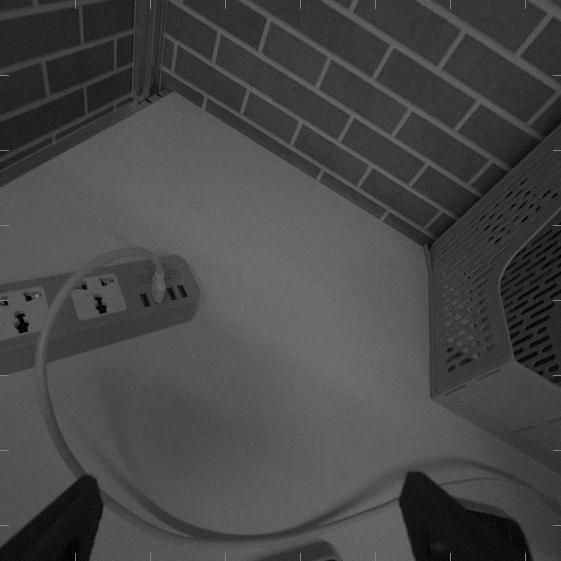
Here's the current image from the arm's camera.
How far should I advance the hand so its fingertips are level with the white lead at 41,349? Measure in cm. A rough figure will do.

8 centimeters in the pointing direction.

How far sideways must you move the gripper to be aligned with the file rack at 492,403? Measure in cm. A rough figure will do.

It's 23 centimeters to the right.

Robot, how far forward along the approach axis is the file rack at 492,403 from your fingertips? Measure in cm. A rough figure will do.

Still 16 centimeters.

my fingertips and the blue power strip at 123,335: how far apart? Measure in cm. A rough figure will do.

18 centimeters away.

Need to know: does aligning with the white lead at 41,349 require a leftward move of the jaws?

yes

